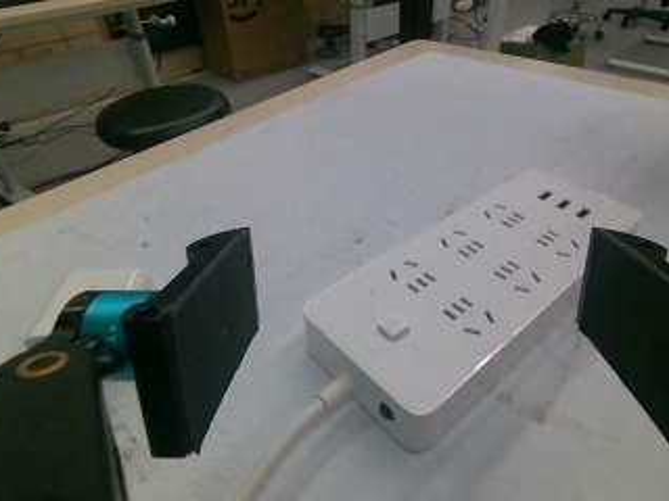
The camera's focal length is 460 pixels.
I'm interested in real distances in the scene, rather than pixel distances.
**Please give distance of the spot at pixel x=162, y=249 from the spot at pixel x=300, y=199.**
I get 0.107 m.

**Looking at this photo, is the spot at pixel x=358, y=172 farther from the camera than the spot at pixel x=199, y=368?**
yes

**Along the viewing direction, how far away is the spot at pixel x=164, y=418?**
Somewhere near 0.075 m.

**How much distance lies between the spot at pixel x=358, y=172 and the spot at pixel x=469, y=92, point to point?**
0.227 m or so.

**the spot at pixel x=300, y=199 or the spot at pixel x=469, y=92 nearer to camera**
The spot at pixel x=300, y=199 is nearer the lens.

